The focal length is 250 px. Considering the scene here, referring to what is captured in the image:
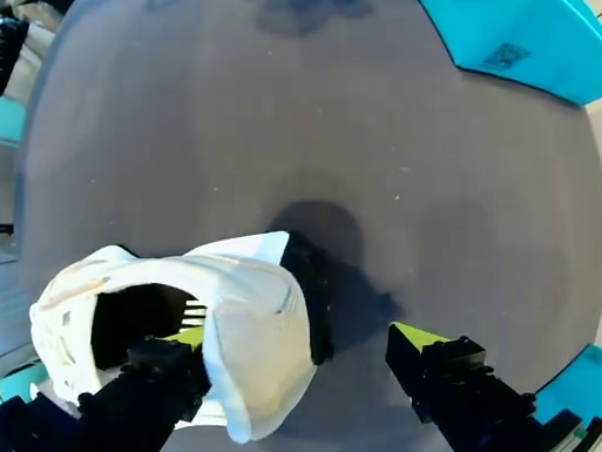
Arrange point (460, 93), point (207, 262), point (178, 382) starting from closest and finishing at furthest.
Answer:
point (178, 382), point (207, 262), point (460, 93)

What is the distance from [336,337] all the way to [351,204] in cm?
9.8

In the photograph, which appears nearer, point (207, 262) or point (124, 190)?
point (207, 262)

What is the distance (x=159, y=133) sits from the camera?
0.17 metres

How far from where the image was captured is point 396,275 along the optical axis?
6.61 inches

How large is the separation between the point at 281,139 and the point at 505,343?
0.28 meters

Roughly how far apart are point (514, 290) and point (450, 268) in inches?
3.56

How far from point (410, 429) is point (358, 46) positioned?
36.4 cm

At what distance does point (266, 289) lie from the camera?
0.10 metres

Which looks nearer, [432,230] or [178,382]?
[178,382]

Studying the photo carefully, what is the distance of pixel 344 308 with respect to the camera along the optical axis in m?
0.17

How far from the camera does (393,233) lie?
0.17 m

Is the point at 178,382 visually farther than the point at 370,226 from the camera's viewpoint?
No

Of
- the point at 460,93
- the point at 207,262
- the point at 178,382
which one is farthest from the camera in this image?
the point at 460,93

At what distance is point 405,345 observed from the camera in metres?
0.09

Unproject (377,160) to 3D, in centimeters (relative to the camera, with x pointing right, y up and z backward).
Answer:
(5.4, 4.8, -16.8)

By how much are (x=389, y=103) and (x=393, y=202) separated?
0.08 metres

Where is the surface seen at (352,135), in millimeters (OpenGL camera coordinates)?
(37, 66, -168)

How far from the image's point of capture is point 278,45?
170 millimetres

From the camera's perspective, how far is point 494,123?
0.533ft

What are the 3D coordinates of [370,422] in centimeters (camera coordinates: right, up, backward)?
(6.3, -18.2, -17.0)

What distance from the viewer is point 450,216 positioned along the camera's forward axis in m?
0.17

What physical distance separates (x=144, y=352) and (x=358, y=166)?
0.16 m
